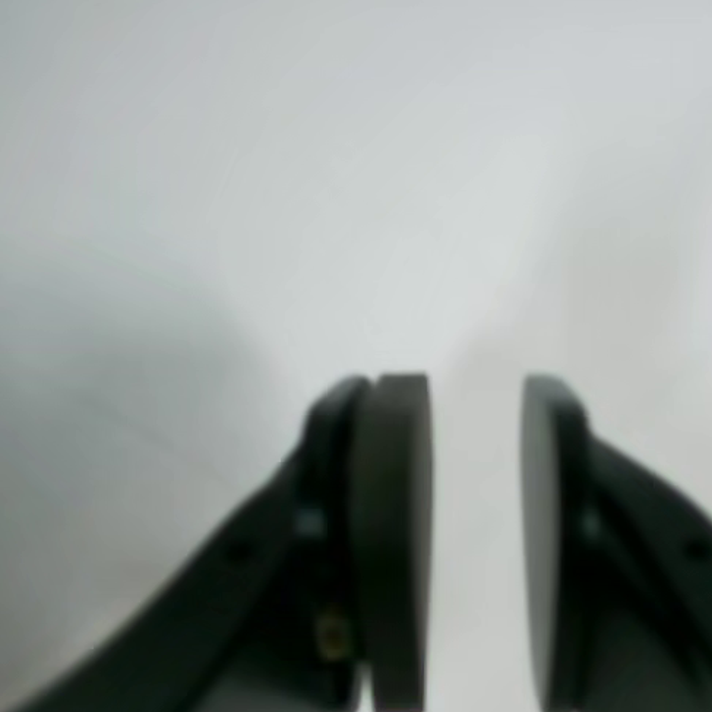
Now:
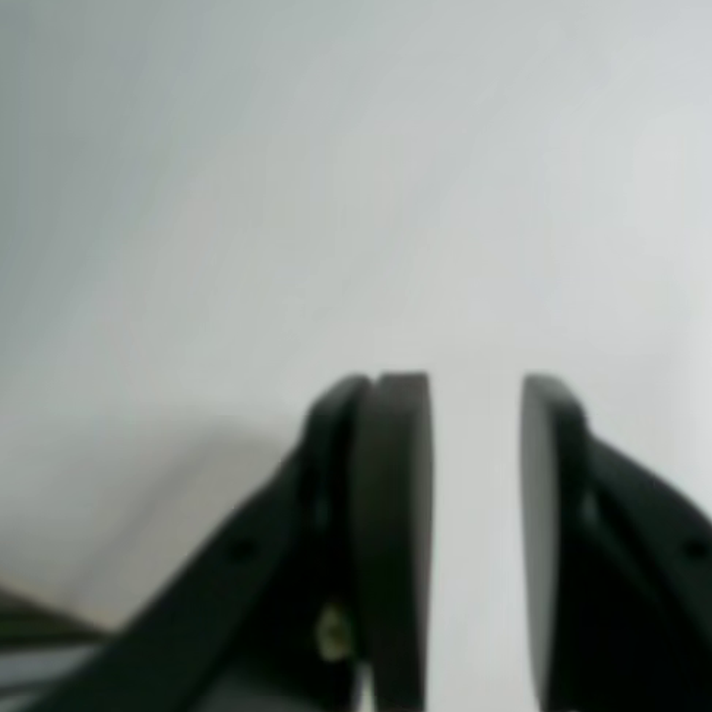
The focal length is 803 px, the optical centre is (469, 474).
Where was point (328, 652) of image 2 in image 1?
on the gripper
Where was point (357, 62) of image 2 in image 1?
hidden
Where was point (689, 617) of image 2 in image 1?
on the gripper
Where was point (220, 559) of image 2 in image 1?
on the gripper
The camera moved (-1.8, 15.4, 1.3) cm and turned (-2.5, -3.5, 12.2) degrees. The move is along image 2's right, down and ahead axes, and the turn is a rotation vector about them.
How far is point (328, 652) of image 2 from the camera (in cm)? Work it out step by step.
In image 1: it moves with the camera, so can't triangulate
Depth by eye ≈ 9.6 cm
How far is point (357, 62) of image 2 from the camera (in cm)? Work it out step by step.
In image 1: hidden, so can't triangulate
Depth by eye ≈ 20.3 cm
